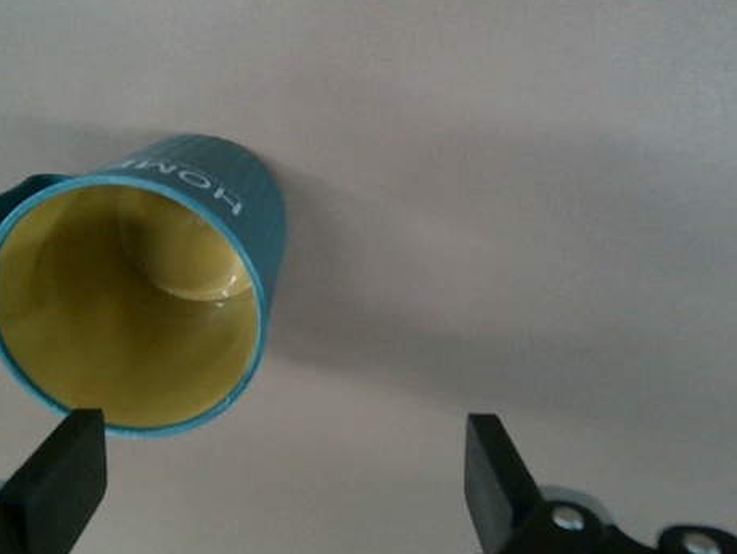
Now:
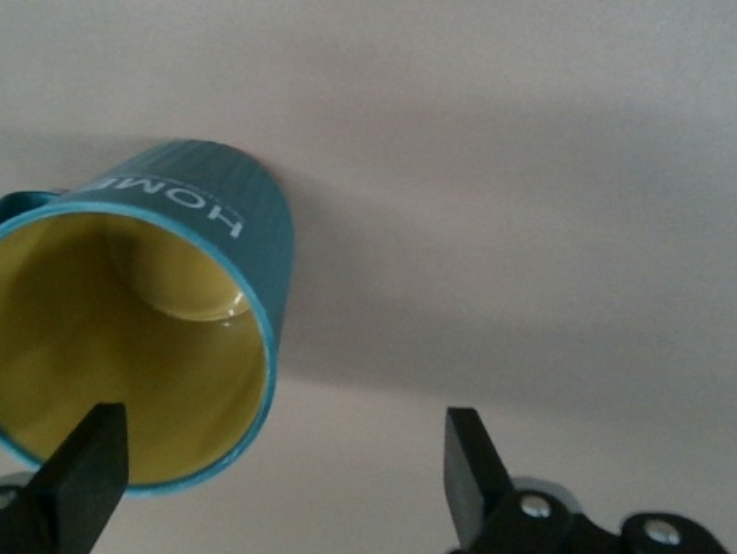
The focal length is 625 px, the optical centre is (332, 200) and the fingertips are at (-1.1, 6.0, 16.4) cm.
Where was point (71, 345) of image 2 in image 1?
[85, 310]
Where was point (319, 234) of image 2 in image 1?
[309, 225]
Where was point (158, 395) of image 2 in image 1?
[157, 359]
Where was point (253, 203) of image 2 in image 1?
[252, 189]
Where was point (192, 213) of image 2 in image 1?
[200, 191]
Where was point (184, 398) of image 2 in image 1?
[181, 362]
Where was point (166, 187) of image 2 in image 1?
[178, 169]
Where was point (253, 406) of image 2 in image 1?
[243, 364]
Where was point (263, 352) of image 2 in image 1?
[254, 321]
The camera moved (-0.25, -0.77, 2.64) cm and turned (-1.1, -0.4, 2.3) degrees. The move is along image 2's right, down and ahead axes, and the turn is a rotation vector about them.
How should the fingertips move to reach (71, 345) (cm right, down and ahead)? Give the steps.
Match in image 1: (85, 310)
Lens distortion: small
Without the rotation = (85, 310) rotated by (1.1, 0.4, -2.3) degrees = (95, 307)
Disparity in y = 307 - 345 = -38 px
Pixels from centre = 307 - 200 = 107 px
Depth = (focal length * move down - pixels from centre * move ahead) / disparity = (625 * (-0.77) - 107 * 2.64) / (-38) = (-481.25 - 282.48) / (-38) = -763.73 / (-38) = 20.1 cm
Right of the camera = (x - centre x) * depth / focal length = (71 - 332) * 20.1 / 625 = -8.4 cm
Down from the camera = (y - centre y) * depth / focal length = (345 - 200) * 20.1 / 625 = 4.7 cm
From the fingertips = (right, down, depth) - fingertips = (-8.4, 4.7, 20.1) - (-1.1, 6.0, 16.4) = (-7.3, -1.3, 3.7) cm
Between the fingers? no
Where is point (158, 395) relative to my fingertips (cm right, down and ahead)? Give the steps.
Match in image 1: (157, 359)
Lens distortion: small
Without the rotation = (157, 359) rotated by (1.1, 0.4, -2.3) degrees = (169, 353)
Disparity in y = 353 - 395 = -42 px
Pixels from centre = 353 - 200 = 153 px
Depth = (focal length * move down - pixels from centre * move ahead) / disparity = (625 * (-0.77) - 153 * 2.64) / (-42) = (-481.25 - 403.92) / (-42) = -885.17 / (-42) = 21.1 cm
Right of the camera = (x - centre x) * depth / focal length = (158 - 332) * 21.1 / 625 = -5.9 cm
Down from the camera = (y - centre y) * depth / focal length = (395 - 200) * 21.1 / 625 = 6.6 cm
From the fingertips = (right, down, depth) - fingertips = (-5.9, 6.6, 21.1) - (-1.1, 6.0, 16.4) = (-4.8, 0.6, 4.7) cm
Between the fingers? no
